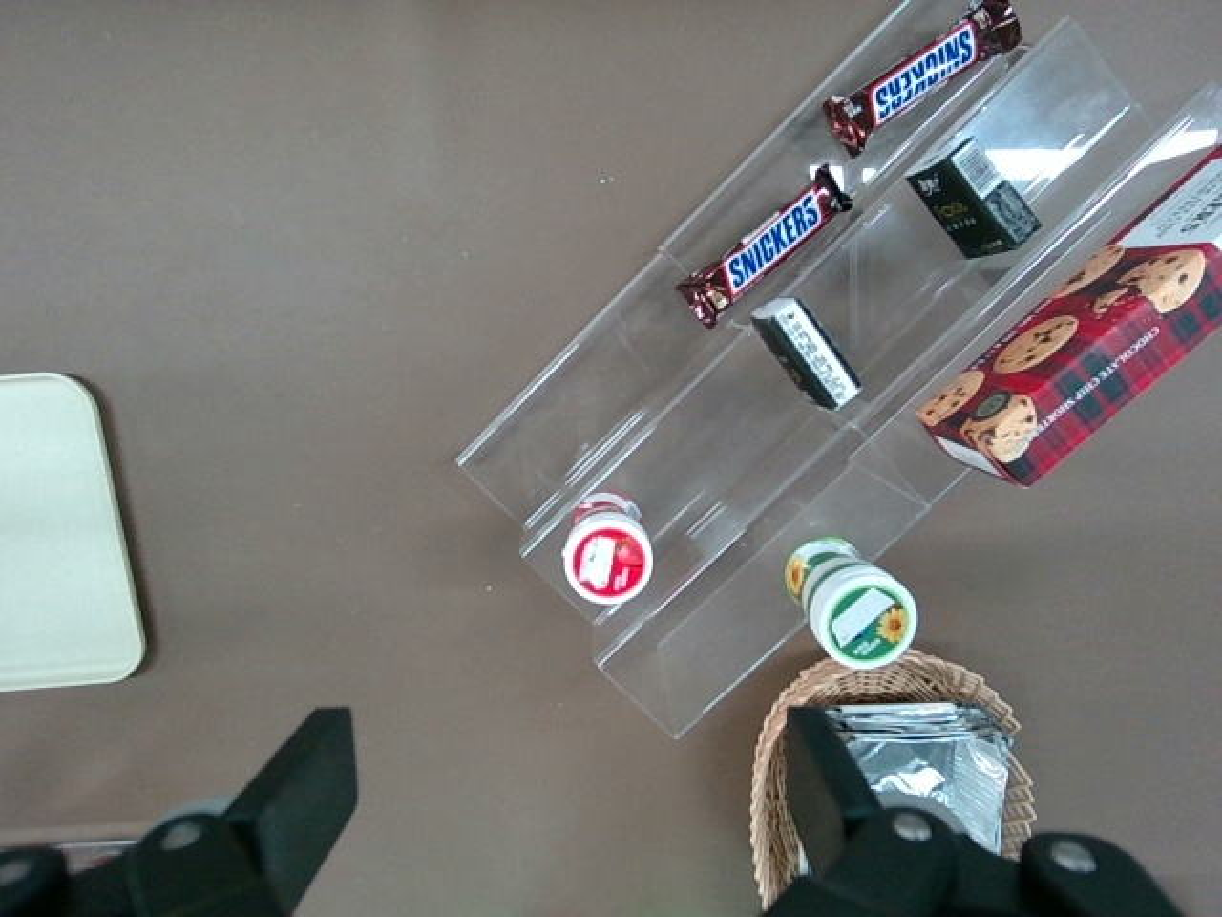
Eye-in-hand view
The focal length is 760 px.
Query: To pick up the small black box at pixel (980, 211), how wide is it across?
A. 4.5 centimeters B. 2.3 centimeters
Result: A
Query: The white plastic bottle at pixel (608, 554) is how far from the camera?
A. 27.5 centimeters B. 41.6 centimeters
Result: B
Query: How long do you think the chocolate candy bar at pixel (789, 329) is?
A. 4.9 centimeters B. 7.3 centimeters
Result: B
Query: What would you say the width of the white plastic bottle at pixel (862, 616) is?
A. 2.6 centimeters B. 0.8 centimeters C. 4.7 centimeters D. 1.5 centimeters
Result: C
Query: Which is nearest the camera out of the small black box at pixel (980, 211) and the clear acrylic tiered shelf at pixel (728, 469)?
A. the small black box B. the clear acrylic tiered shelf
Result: A
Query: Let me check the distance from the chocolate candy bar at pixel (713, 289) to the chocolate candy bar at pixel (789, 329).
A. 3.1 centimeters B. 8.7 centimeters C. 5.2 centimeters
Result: B
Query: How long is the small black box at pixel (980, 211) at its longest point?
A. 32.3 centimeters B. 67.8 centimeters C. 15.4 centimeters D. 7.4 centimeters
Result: D
